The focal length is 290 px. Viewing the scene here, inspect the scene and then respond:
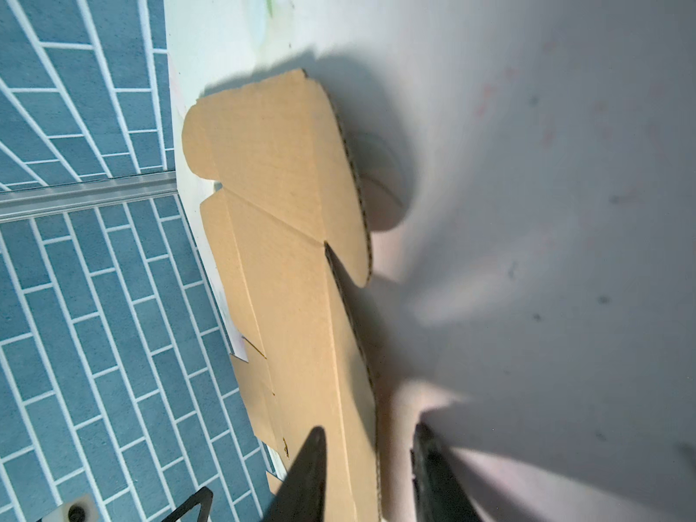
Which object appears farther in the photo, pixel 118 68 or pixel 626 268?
pixel 118 68

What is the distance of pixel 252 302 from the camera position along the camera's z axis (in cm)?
25.0

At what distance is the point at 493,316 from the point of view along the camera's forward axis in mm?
59

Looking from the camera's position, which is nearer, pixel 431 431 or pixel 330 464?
pixel 431 431

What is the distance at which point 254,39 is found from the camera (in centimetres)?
11.9

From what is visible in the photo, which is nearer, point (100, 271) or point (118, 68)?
point (118, 68)

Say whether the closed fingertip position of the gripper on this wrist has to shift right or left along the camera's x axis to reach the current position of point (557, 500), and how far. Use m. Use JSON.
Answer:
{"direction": "right", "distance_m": 0.038}

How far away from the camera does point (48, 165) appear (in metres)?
0.451

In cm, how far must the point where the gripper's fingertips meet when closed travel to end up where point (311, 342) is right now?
6.5

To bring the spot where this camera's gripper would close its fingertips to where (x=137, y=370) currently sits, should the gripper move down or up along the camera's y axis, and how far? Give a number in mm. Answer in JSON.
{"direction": "down", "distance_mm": 129}

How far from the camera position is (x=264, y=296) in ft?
0.714

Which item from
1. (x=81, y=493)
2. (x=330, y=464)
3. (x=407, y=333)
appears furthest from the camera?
(x=81, y=493)

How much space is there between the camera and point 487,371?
0.209 ft

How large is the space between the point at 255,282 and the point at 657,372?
0.217 metres

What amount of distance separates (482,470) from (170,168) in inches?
25.77

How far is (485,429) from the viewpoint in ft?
0.225

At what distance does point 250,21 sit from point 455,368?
0.137m

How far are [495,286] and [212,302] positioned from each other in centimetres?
62.9

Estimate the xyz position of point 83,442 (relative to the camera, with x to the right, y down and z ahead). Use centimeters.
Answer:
(-42.8, 27.4, 48.8)

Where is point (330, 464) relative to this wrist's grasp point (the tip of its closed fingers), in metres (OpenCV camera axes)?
(-0.015, 0.054, 0.071)

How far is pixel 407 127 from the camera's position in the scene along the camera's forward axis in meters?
0.065

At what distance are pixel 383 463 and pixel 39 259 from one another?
647mm

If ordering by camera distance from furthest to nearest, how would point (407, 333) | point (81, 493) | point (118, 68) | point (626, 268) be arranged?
point (81, 493), point (118, 68), point (407, 333), point (626, 268)

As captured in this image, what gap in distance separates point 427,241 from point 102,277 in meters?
0.646

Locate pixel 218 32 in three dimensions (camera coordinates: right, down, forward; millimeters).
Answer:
(-63, -105, 152)

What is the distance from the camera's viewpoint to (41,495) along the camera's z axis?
460mm

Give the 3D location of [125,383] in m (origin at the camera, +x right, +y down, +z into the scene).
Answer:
(-0.386, 0.199, 0.523)
